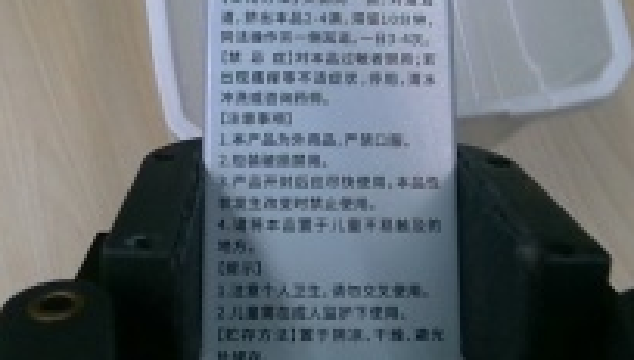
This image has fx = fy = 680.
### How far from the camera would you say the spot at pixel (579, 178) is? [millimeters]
Estimated at 390mm.

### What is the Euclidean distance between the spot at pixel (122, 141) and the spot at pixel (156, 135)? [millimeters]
About 19mm apart.

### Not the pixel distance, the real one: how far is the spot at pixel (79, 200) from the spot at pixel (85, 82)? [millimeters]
They're about 69mm apart.

